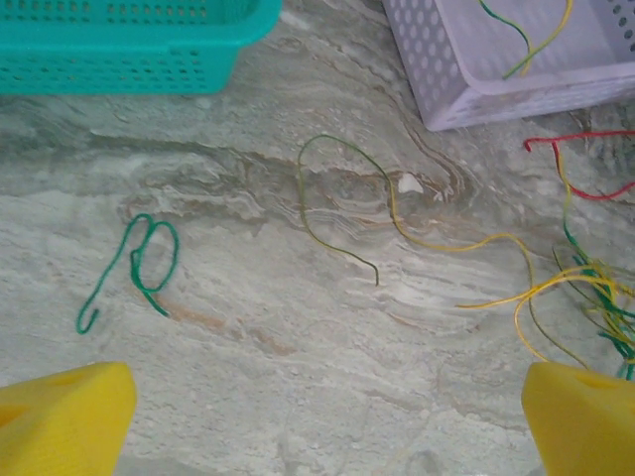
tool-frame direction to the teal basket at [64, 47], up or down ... up
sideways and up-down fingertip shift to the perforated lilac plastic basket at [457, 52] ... 9 centimetres right / 7 centimetres up
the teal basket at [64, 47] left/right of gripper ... left
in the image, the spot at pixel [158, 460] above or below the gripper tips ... below
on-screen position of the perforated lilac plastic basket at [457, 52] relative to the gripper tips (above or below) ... above
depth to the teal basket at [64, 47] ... 19 centimetres
